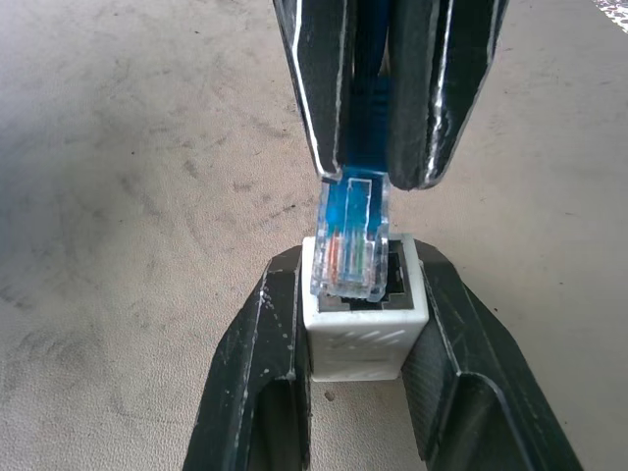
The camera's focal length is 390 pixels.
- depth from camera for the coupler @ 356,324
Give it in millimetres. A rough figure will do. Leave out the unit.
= 68
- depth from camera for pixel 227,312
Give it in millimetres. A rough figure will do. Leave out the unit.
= 91
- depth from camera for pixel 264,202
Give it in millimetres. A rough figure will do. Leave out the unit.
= 113
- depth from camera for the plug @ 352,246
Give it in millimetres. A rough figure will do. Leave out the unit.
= 68
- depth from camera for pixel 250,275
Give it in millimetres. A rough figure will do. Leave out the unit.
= 98
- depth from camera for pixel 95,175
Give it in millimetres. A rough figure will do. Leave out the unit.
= 114
